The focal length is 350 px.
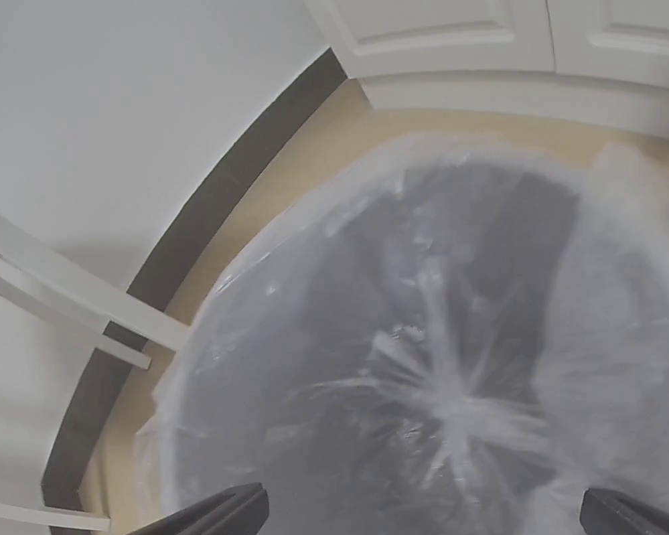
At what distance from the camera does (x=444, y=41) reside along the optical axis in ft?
1.503

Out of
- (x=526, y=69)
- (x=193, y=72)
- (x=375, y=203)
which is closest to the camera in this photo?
(x=375, y=203)

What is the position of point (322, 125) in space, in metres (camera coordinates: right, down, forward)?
(-0.036, -0.328, 0.800)

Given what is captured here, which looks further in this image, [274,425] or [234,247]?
[234,247]

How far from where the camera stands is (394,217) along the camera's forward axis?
169 mm

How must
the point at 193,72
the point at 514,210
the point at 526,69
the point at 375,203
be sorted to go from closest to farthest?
the point at 514,210 → the point at 375,203 → the point at 526,69 → the point at 193,72

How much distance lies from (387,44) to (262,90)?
1.126ft

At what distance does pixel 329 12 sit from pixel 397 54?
0.459ft

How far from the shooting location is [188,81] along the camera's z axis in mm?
666

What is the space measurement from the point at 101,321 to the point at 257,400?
639mm

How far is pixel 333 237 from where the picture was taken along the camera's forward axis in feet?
0.577

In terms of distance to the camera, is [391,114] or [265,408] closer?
[265,408]

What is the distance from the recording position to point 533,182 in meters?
0.124

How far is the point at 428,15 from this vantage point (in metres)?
0.436

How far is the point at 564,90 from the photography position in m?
0.394

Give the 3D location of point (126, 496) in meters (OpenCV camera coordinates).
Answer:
(-0.408, 0.394, 0.526)

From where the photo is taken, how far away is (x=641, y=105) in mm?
318

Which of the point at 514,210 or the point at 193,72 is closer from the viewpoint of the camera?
the point at 514,210

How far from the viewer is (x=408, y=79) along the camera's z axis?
1.915 ft

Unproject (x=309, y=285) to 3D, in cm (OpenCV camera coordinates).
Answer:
(-1.3, 0.9, 18.3)

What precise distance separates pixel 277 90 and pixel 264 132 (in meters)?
0.106

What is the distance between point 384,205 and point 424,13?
0.441 m

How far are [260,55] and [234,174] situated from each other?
27.1 centimetres
